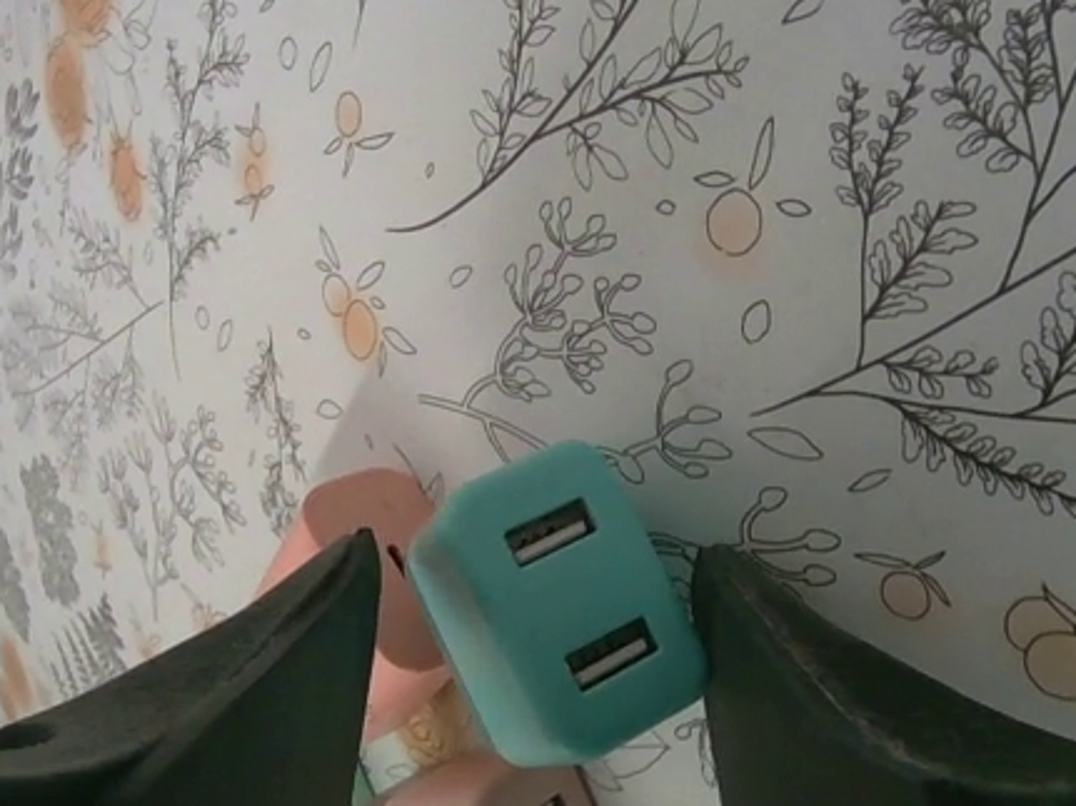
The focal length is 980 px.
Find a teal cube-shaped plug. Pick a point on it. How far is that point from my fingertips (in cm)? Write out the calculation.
Where the fingertips would meet: pixel (535, 564), depth ≈ 14.9 cm
Teal cube-shaped plug: pixel (555, 637), depth ≈ 12.9 cm
Ahead = object depth - fingertip depth = 12.9 - 14.9 = -2.0 cm
Right of the fingertips ≈ 0.3 cm
Down from the fingertips ≈ 0.7 cm
Distance = √(ahead² + right² + down²) = √((-2.0)² + 0.3² + 0.7²) = 2.1 cm
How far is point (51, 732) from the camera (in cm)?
7.5
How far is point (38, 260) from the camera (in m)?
0.324
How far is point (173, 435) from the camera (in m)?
0.281
